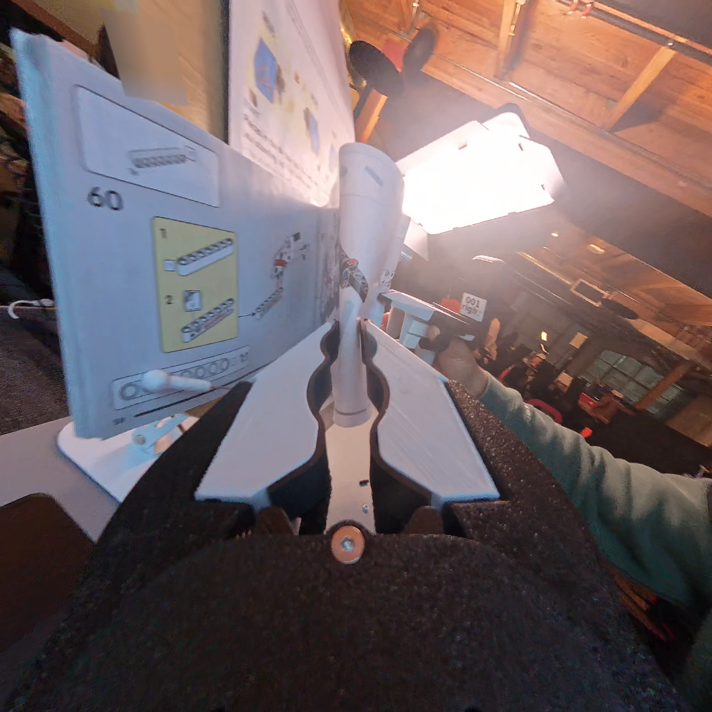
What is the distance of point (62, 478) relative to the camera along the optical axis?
0.24m

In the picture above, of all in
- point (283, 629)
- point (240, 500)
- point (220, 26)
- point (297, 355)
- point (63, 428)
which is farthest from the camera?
point (63, 428)

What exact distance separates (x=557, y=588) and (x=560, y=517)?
0.047 ft

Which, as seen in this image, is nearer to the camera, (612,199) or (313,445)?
(313,445)

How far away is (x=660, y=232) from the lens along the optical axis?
317.7 cm

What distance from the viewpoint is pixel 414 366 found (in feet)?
0.34

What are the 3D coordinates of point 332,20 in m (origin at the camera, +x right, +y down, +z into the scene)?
(-0.023, -0.323, 0.288)

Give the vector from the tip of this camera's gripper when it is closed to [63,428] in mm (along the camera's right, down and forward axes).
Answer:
(-260, 79, 113)

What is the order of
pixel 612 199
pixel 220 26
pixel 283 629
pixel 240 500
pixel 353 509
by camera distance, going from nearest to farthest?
pixel 283 629 → pixel 240 500 → pixel 220 26 → pixel 353 509 → pixel 612 199

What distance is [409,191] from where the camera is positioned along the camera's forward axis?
59.9 cm

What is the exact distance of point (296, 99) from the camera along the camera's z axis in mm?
210

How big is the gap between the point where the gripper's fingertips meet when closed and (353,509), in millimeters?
309

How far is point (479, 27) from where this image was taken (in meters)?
3.12

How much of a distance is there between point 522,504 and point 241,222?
16.8 cm

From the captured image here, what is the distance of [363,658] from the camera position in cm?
4.0

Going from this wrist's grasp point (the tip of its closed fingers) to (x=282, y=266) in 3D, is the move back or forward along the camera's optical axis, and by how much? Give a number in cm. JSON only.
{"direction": "forward", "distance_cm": 5.0}

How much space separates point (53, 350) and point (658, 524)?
169.4 centimetres

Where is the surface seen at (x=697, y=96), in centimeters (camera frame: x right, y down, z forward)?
(292.0, -222.0, 255.3)

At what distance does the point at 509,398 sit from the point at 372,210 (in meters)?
0.37

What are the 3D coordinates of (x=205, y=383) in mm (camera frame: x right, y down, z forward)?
(-71, 13, 141)

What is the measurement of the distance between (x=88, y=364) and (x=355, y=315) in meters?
0.10

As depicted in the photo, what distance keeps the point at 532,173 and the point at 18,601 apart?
0.72 meters

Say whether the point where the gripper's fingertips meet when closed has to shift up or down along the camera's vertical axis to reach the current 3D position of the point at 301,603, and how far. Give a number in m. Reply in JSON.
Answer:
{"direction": "down", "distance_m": 0.052}

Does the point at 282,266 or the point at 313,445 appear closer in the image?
the point at 313,445

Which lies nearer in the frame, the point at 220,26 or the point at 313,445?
the point at 313,445

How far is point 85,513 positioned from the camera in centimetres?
23.0

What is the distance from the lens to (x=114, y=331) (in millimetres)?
108
